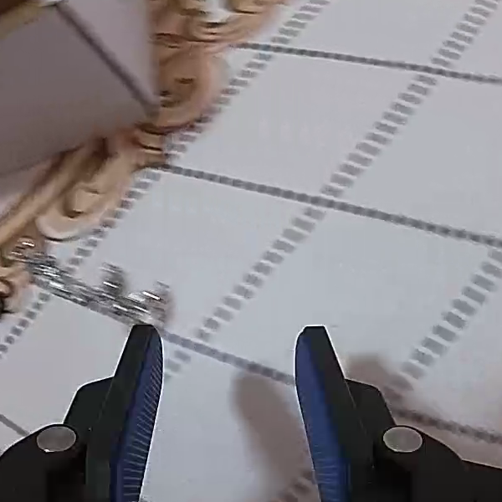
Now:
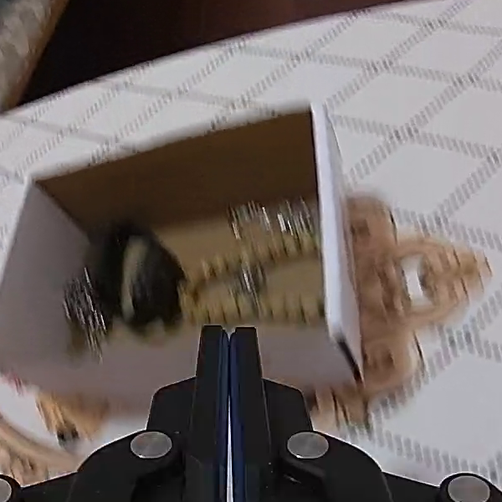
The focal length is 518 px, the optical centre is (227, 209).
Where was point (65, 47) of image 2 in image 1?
out of view
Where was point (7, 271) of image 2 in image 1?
out of view
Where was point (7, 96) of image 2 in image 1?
out of view
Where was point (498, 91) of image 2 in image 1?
out of view
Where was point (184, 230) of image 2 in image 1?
out of view
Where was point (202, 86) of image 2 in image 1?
out of view
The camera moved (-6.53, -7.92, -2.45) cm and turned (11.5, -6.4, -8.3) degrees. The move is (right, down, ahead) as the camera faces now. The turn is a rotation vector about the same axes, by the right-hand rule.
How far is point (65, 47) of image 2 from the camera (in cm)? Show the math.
Same point in image 1: out of view, so can't triangulate
Depth ~ 149.2 cm
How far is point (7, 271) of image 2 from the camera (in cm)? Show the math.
Same point in image 1: out of view, so can't triangulate
Depth ~ 26.0 cm
